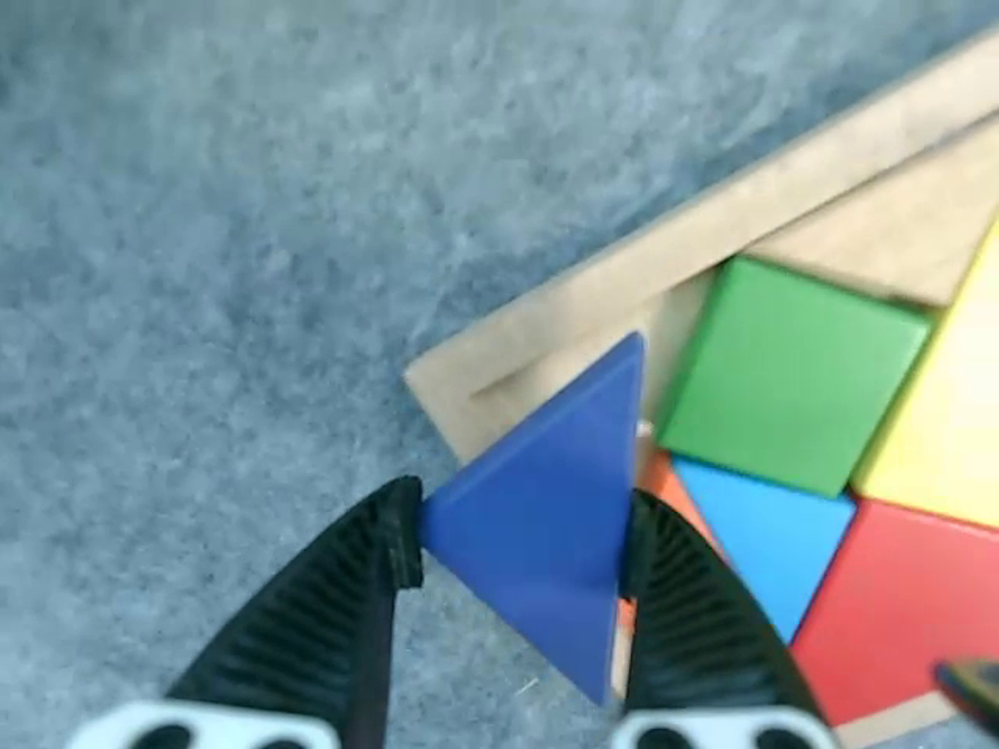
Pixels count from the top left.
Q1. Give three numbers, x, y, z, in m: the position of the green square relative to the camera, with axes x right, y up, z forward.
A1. (0.047, 0.002, 0.120)

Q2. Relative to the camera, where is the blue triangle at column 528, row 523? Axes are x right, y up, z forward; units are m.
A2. (0.002, -0.024, 0.114)

